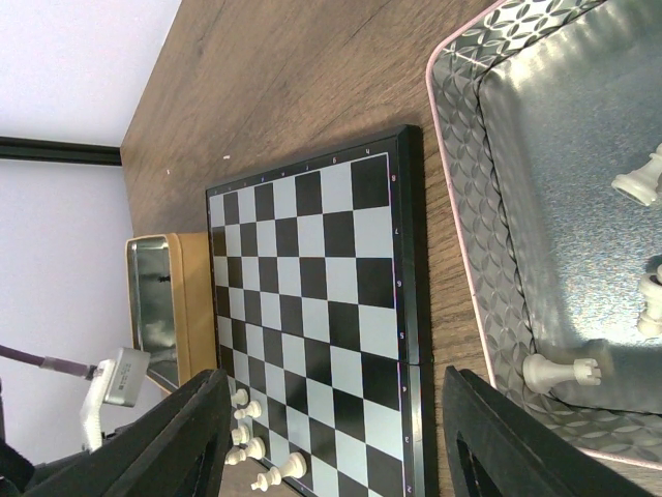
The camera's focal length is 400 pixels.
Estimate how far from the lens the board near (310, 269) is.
approx. 309 mm
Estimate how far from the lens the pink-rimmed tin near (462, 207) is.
approx. 179 mm
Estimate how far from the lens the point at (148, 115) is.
approx. 632 mm
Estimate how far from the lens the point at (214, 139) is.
approx. 458 mm
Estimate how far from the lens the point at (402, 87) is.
approx. 253 mm
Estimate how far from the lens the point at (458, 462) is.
approx. 87 mm
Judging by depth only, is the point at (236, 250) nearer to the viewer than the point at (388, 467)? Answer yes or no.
no
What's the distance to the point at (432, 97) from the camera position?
approx. 180 mm
